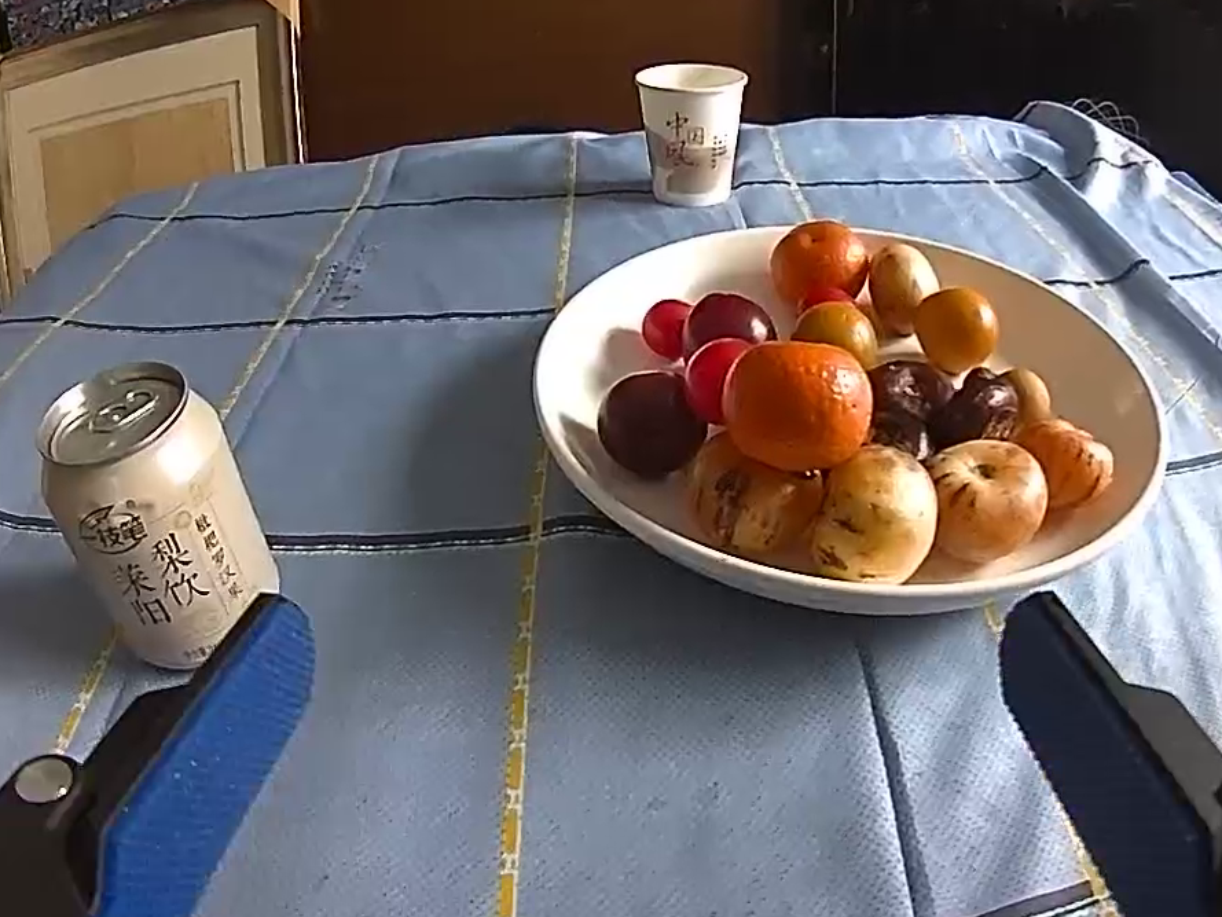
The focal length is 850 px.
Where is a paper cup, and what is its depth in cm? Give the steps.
Position in the image: (692, 135)
Edge pixels: (643, 134), (738, 134)
Apparent size = 738 - 643 = 95 px
Physical size ≈ 6.2 cm
Distance = focal length * physical size / apparent size = 850 * 6.2 / 95 = 55.5 cm
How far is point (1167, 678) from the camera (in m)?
0.233
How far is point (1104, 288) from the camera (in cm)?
45.5
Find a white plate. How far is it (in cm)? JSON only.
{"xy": [1108, 371], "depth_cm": 33.7}
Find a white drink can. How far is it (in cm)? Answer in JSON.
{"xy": [160, 516], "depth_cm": 21.3}
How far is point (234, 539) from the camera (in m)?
0.242
